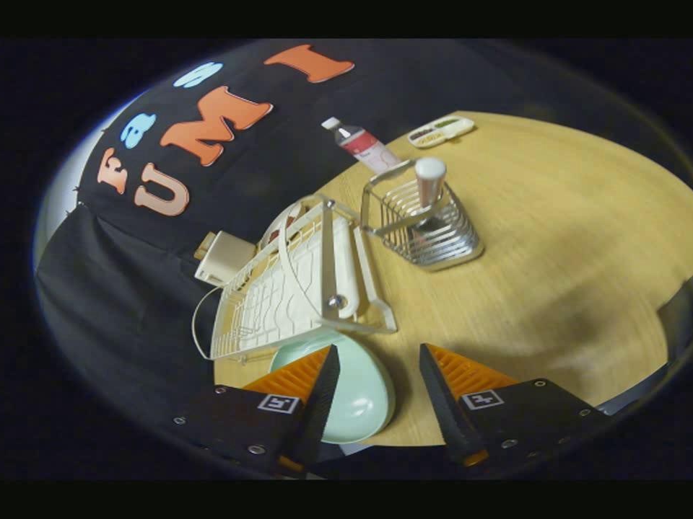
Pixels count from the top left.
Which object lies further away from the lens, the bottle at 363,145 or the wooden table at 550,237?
bottle
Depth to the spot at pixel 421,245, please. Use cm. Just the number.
22.4
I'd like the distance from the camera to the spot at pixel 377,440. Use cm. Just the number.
17.2
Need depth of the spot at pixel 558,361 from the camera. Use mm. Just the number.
105
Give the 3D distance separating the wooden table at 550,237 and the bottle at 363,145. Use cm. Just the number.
33.1
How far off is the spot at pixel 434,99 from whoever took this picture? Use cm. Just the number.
45.7
